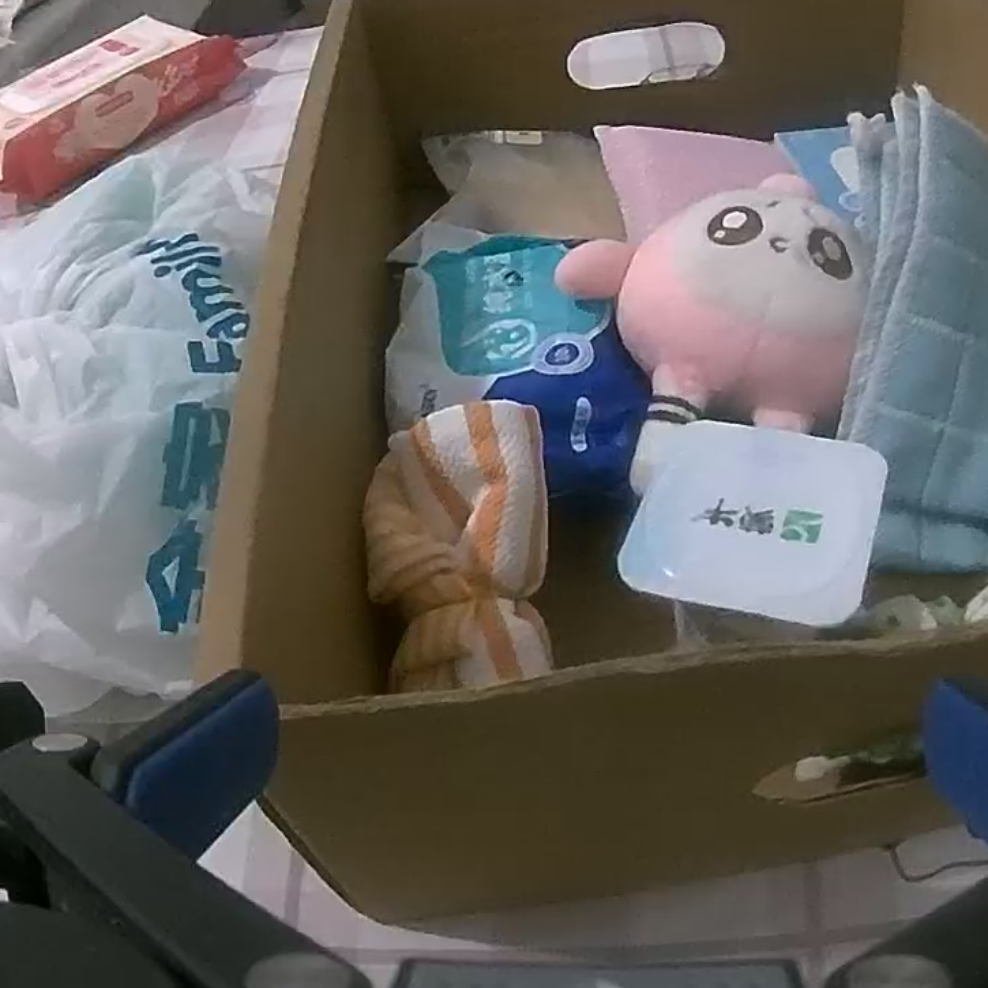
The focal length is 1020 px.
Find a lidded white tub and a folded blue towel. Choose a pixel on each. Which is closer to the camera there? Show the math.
Lidded white tub: at (755, 521), depth ≈ 26.7 cm
Folded blue towel: at (973, 337), depth ≈ 31.8 cm
Compare the depths: 26.7 < 31.8
Closer to the camera: lidded white tub
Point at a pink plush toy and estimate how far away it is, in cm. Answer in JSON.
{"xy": [748, 296], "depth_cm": 32.5}
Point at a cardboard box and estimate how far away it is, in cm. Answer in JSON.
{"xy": [585, 800], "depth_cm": 21.6}
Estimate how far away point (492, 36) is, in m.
0.462
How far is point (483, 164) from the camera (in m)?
0.478
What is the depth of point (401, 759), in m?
0.196
